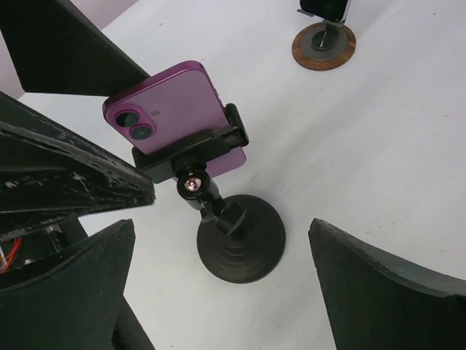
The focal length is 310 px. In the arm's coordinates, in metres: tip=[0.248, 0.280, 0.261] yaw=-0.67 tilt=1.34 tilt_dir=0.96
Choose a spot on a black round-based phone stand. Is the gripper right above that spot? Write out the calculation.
Black round-based phone stand: at (240, 257)
Where the gripper would land: (274, 290)
Gap right in the image ≈ -0.038 m
Gap up in the image ≈ 0.038 m
Image right, in the arm's axes = (cos(yaw), sin(yaw)) = (cos(-0.67), sin(-0.67)) = (0.784, -0.621)
Image up, in the arm's axes = (-sin(yaw), cos(yaw)) = (0.621, 0.784)
Move = gap right × image right + gap up × image up = -0.038 × (0.784, -0.621) + 0.038 × (0.621, 0.784) = (-0.006, 0.053) m
Goal = tip + move = (0.248, 0.280) + (-0.006, 0.053) = (0.242, 0.333) m
Distance to move = √((-0.006)² + 0.053²) = 0.053 m
Lined up (within 0.02 m)? 0.053 ≥ 0.02, so no
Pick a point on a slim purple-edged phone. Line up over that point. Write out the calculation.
Slim purple-edged phone: at (177, 104)
Where the gripper would land: (274, 290)
Gap right in the image ≈ -0.031 m
Gap up in the image ≈ 0.087 m
Image right, in the arm's axes = (cos(yaw), sin(yaw)) = (cos(-0.67), sin(-0.67)) = (0.784, -0.621)
Image up, in the arm's axes = (-sin(yaw), cos(yaw)) = (0.621, 0.784)
Move = gap right × image right + gap up × image up = -0.031 × (0.784, -0.621) + 0.087 × (0.621, 0.784) = (0.030, 0.087) m
Goal = tip + move = (0.248, 0.280) + (0.030, 0.087) = (0.278, 0.367) m
Distance to move = √(0.030² + 0.087²) = 0.092 m
Lined up already (within 0.02 m)? 0.092 ≥ 0.02, so no
